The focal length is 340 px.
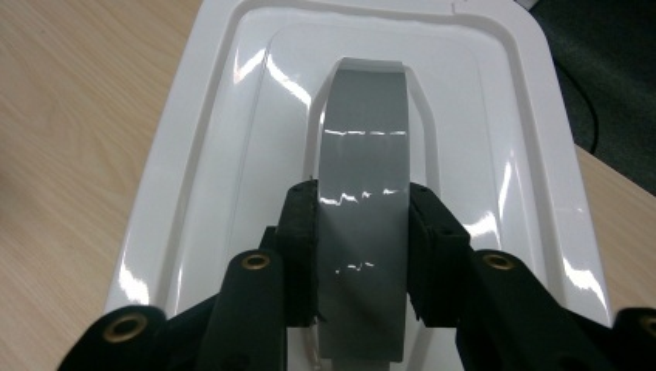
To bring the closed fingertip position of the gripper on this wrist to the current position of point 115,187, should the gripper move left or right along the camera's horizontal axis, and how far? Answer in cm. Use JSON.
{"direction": "left", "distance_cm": 20.1}

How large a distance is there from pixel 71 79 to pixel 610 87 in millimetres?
1671

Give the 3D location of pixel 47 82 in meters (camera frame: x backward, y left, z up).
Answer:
(-0.334, 0.281, 0.103)

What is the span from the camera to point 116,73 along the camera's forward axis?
1.137ft

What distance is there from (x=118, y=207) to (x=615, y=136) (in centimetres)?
152.4

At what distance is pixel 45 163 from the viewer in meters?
0.30

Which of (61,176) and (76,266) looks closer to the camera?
(76,266)

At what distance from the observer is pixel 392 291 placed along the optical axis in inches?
3.47

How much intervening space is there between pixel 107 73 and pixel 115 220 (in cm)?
16.1

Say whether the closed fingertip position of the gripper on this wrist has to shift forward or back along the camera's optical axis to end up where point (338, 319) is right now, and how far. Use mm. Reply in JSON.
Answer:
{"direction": "back", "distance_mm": 23}

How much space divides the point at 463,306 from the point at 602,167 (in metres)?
0.41

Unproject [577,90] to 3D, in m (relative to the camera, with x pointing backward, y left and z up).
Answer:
(-1.262, -0.947, 0.359)

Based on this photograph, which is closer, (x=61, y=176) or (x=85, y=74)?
(x=61, y=176)

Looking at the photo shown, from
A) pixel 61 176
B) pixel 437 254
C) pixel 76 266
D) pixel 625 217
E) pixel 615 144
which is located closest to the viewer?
pixel 437 254

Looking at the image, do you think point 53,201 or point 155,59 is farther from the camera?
point 155,59

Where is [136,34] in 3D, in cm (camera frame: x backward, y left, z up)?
(-36.8, 21.0, 16.6)

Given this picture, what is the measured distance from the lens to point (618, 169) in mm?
1142

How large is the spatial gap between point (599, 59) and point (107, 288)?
1.76 metres

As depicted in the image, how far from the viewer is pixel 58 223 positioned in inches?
11.33

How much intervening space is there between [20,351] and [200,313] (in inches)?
11.55

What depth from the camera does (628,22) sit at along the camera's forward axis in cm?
144.7

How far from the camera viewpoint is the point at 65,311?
26.3cm

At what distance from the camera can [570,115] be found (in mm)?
1210

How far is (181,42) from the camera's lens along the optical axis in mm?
371

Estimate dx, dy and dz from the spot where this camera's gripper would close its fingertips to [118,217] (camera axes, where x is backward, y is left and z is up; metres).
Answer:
(-0.182, 0.193, -0.022)

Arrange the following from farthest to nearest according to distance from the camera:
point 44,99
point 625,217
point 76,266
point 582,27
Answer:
1. point 582,27
2. point 625,217
3. point 44,99
4. point 76,266

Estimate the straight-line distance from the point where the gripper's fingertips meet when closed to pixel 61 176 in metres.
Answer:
0.31
